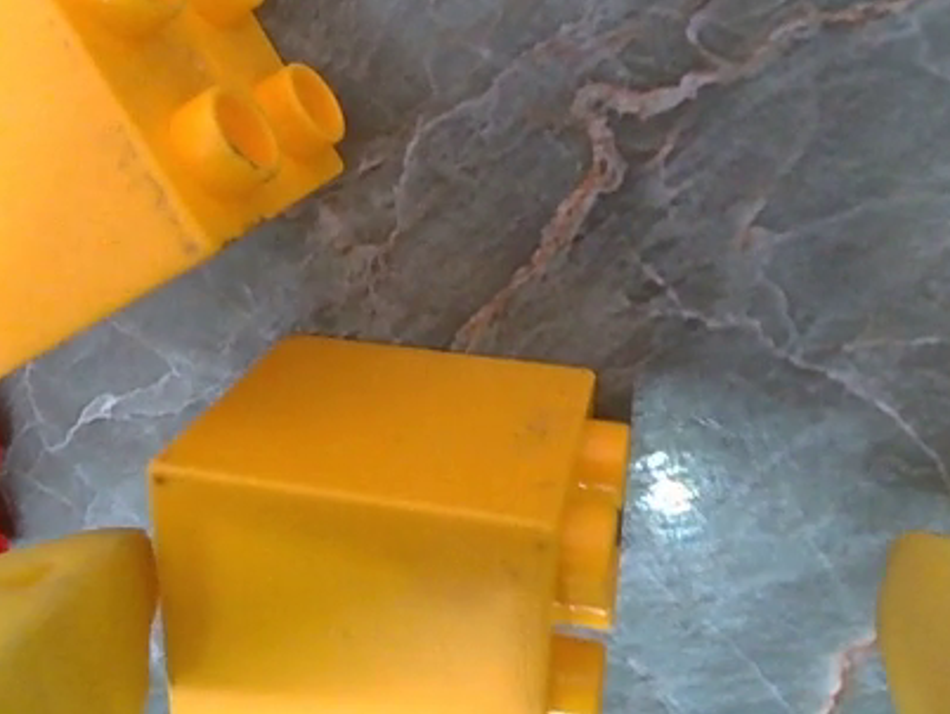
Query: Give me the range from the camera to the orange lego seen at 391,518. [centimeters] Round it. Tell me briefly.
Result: Around 8 cm.
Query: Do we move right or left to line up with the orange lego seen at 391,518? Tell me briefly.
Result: My answer: left.
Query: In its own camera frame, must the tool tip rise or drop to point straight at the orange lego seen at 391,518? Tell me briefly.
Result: Move up in the image.
